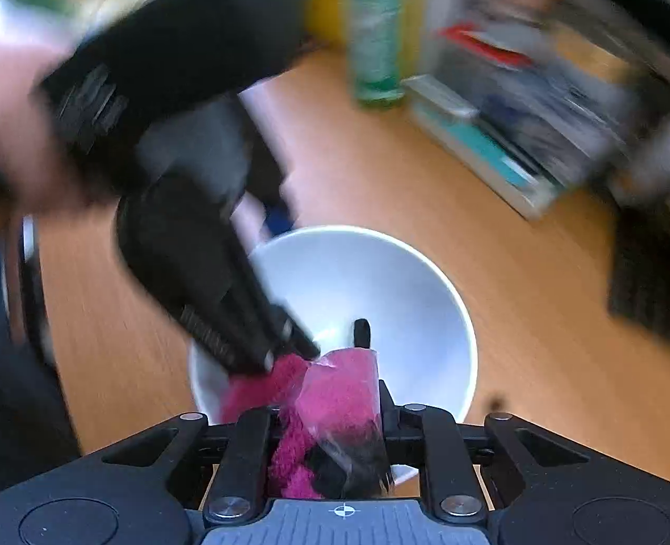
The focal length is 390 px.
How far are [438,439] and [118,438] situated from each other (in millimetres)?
224

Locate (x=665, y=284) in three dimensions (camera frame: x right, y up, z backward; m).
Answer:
(0.257, -0.002, -0.225)

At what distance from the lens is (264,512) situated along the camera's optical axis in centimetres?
5.5

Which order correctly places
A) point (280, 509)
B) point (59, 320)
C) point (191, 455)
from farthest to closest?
point (59, 320) > point (191, 455) > point (280, 509)

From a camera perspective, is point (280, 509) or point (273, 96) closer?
point (280, 509)

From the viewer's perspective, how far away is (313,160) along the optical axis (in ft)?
1.047

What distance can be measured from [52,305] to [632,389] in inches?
17.84

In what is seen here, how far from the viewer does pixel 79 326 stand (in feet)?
0.838

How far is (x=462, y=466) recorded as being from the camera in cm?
6.6

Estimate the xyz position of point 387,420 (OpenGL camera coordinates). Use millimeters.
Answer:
(14, -38, -96)

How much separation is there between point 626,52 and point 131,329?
0.394 meters

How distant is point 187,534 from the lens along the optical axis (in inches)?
1.83

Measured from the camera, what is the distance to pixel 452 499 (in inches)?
2.21

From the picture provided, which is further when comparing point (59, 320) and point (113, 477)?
point (59, 320)

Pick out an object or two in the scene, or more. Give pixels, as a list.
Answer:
- pink fluffy cloth [332,404]

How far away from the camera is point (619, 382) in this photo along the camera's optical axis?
207 millimetres

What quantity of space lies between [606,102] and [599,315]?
150 mm

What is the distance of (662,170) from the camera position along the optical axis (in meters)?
0.205
